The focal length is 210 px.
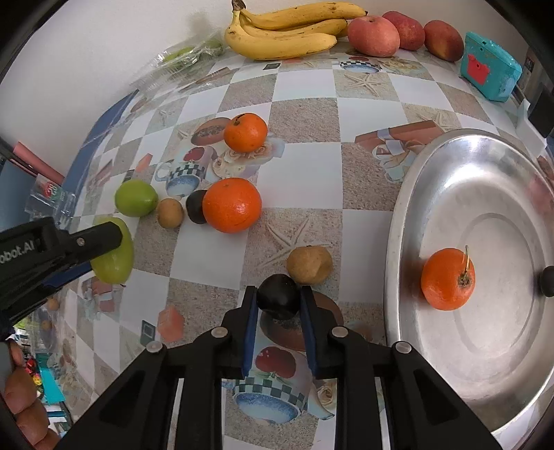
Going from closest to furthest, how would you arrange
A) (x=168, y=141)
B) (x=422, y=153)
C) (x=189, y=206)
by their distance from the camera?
(x=422, y=153)
(x=189, y=206)
(x=168, y=141)

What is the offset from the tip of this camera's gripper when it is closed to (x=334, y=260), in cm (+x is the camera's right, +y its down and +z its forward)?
(3.6, -2.2, 0.3)

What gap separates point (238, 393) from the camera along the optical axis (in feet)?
0.385

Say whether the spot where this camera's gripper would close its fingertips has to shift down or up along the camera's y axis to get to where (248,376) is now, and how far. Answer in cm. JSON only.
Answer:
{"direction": "down", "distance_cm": 5.6}

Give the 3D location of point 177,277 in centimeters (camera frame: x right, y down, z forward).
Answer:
(-8.0, 3.2, 15.8)

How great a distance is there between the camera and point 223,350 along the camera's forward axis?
0.231 feet

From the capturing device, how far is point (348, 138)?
155 mm

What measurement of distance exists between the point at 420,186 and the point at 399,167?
42 mm

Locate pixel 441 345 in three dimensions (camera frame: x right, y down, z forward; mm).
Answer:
(107, 70, 93)

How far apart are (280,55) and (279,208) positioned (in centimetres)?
23.4

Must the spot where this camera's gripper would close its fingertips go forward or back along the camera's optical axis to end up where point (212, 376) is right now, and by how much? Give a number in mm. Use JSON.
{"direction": "back", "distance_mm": 76}

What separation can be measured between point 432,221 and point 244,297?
13.1cm

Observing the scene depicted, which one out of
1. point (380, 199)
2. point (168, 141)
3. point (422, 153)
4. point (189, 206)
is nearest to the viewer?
point (422, 153)

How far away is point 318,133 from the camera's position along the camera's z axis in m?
0.164

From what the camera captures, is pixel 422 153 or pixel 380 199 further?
pixel 380 199

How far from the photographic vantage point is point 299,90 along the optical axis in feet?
0.606

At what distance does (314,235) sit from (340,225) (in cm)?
1.9

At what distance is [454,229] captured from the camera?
11.1 centimetres

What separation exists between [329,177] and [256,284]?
93 mm

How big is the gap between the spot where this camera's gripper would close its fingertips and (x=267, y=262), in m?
0.025

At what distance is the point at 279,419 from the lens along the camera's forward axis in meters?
0.105

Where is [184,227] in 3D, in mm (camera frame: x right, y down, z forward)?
(-79, -9, 171)

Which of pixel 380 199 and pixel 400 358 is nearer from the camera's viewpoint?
pixel 400 358

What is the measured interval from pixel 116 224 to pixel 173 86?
32.7 cm

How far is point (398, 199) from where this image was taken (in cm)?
9.9

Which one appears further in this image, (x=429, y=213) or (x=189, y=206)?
(x=189, y=206)

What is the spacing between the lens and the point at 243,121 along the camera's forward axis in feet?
0.495
